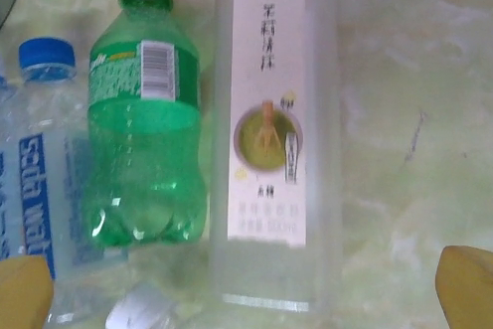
> Suppose the green bottle @ (145,195) leans over sideways onto the white-capped bottle @ (275,197). Which side of the green bottle @ (145,195) should be propped, left or right, camera's view?
Right.
> After a vertical flip of this frame, where would the green bottle @ (145,195) appear: right or left?
Left.
